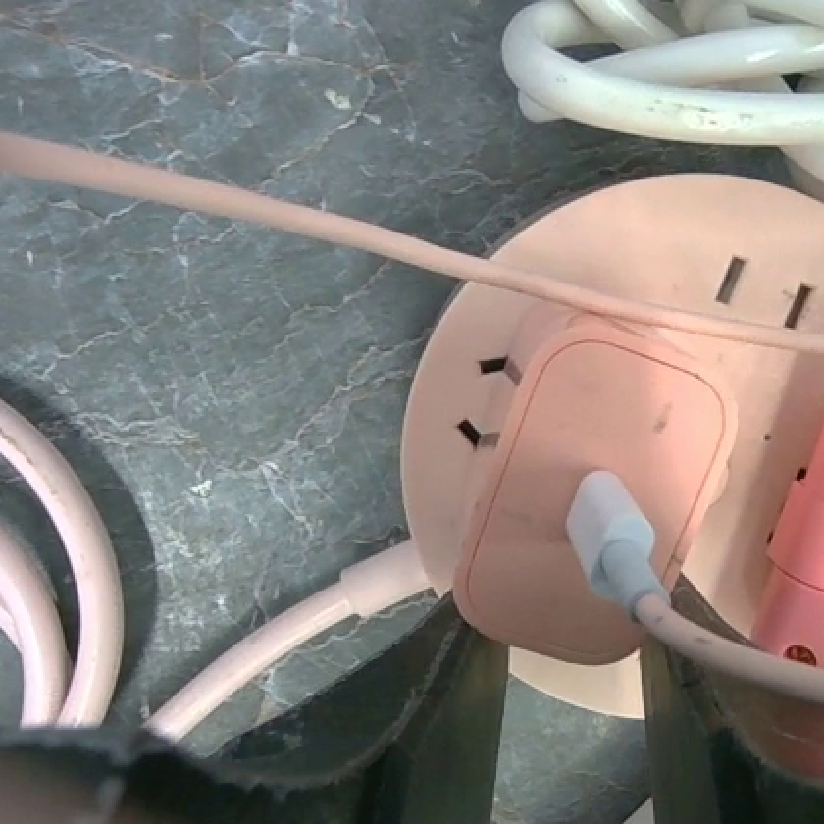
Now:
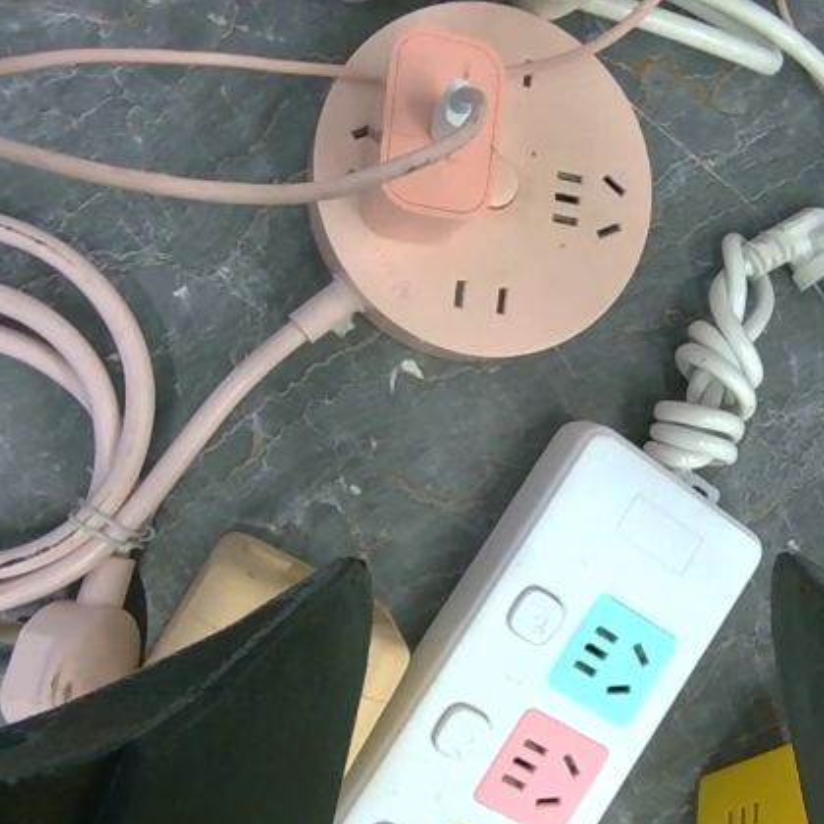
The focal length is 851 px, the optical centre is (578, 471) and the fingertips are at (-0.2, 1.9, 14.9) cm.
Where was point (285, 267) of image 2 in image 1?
[359, 474]
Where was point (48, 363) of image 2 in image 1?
out of view
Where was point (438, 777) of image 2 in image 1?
out of view
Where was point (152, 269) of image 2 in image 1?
[166, 450]
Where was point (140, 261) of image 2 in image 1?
[151, 436]
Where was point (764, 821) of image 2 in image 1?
out of view
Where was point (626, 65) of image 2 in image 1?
out of view
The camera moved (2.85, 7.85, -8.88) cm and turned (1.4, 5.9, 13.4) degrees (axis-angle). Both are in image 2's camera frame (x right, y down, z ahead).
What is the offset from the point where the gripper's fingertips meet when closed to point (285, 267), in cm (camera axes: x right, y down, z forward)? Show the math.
Same point in image 1: (359, 474)
Lens distortion: small
Without the rotation = (359, 474) rotated by (-1.4, -5.9, -13.4) degrees = (273, 558)
Shift in y = 558 - 267 = 291 px
Pixels from centre = 558 - 471 = 87 px
Depth = (focal length · move down - pixels from centre · move ahead) / shift = (851 · 7.85 - 87 · (-8.88)) / 291 = (6680.35 - (-772.56)) / 291 = 7452.91 / 291 = 25.6 cm
Right of the camera = (x - centre x) · depth / focal length = (285 - 578) · 25.6 / 851 = -8.8 cm
Down from the camera = (y - centre y) · depth / focal length = (267 - 471) · 25.6 / 851 = -6.1 cm
Offset = (right, down, depth) - fingertips = (-8.8, -6.1, 25.6) - (-0.2, 1.9, 14.9) = (-8.6, -8.0, 10.7) cm
Would the fingertips close on that exact spot? no
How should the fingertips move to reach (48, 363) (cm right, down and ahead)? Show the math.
Same point in image 1: out of view, so can't triangulate
Depth by eye ≈ 22.7 cm
Right of the camera ≈ -14.3 cm
Down from the camera ≈ -2.9 cm
Offset = (right, down, depth) - fingertips = (-14.3, -2.9, 22.7) - (-0.2, 1.9, 14.9) = (-14.1, -4.8, 7.8) cm
Would the fingertips close on that exact spot? no
